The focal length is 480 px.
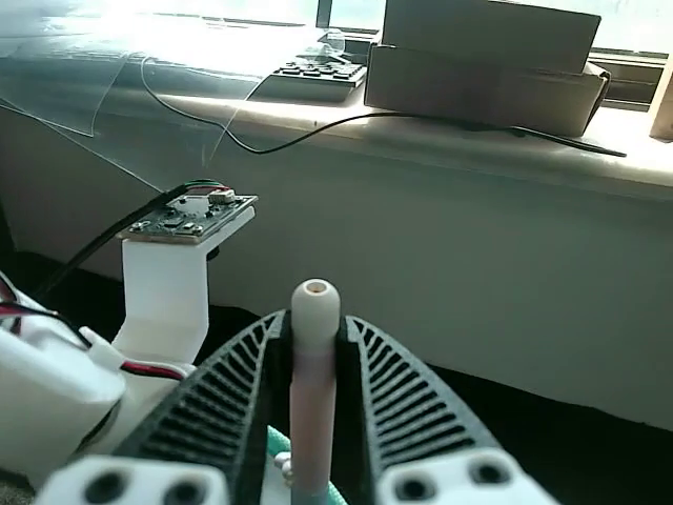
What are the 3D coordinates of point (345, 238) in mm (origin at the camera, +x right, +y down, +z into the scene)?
(13, -7, 465)

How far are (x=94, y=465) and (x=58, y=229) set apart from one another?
0.611m

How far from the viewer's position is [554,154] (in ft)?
1.174

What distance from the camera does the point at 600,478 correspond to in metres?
0.416

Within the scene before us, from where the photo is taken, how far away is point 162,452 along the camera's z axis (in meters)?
0.080

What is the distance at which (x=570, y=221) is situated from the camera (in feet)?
1.262

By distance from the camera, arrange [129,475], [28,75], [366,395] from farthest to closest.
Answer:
[28,75] > [366,395] > [129,475]

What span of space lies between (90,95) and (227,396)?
0.445 metres

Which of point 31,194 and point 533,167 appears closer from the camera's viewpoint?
point 533,167

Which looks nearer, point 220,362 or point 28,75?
point 220,362

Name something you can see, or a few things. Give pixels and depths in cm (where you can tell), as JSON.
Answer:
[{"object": "dark keyboard", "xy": [315, 72], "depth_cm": 47.4}, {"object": "white plastic bracket", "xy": [163, 289]}, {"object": "pale window ledge", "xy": [443, 147]}, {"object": "bare circuit board", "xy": [189, 217]}, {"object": "black cable", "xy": [334, 123]}]

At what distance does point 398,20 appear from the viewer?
0.369 meters

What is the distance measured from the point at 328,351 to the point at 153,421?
0.169 feet

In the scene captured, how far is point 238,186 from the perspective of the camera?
471mm

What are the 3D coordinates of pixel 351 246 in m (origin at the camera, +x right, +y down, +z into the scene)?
(0.020, 0.001, 0.468)

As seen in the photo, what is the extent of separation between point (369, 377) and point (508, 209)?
12.96 inches

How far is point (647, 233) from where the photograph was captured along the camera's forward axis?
14.56 inches

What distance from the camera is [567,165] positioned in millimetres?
353
